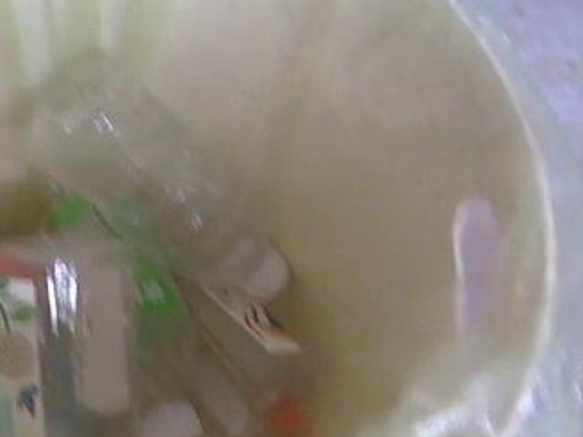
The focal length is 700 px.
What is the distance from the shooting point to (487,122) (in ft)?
0.768

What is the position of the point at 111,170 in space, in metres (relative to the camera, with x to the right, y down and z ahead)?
(-0.093, -0.024, 0.366)

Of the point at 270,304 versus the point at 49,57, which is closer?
the point at 49,57

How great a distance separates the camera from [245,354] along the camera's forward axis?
37.9 cm

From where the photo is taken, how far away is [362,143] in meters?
0.300

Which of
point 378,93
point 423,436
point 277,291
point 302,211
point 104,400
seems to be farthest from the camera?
point 277,291

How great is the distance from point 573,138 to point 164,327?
43.1cm

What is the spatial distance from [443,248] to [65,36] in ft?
0.618

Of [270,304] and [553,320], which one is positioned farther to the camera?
[270,304]

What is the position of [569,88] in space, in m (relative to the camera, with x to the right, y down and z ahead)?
(0.257, -0.119, 0.661)

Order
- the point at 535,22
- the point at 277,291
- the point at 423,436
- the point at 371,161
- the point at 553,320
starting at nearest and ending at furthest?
the point at 423,436 → the point at 553,320 → the point at 371,161 → the point at 277,291 → the point at 535,22

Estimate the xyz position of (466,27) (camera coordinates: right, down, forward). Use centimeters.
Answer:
(5.7, -6.1, 23.4)

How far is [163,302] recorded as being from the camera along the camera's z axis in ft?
1.231

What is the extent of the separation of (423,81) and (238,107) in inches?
4.32

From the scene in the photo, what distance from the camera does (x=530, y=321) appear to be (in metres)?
0.191

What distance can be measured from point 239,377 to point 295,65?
173 mm

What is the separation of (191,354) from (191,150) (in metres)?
0.113

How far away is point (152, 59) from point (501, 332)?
0.210 meters

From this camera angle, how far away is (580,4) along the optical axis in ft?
2.348

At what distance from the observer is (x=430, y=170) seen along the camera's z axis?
268mm

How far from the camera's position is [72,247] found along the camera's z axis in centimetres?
31.0

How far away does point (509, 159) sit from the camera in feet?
0.740

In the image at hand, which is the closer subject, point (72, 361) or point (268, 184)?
point (72, 361)
